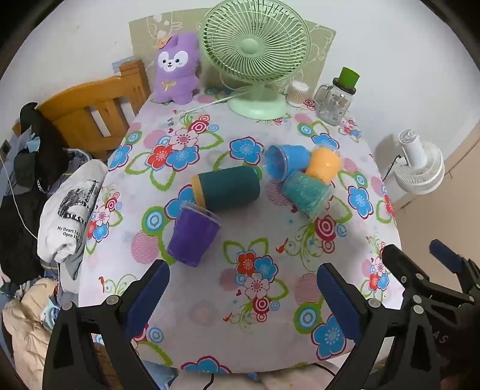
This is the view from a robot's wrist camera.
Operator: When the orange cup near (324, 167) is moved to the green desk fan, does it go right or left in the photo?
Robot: left
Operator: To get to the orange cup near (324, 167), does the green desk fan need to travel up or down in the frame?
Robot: down
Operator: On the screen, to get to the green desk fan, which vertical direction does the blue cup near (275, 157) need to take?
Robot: up
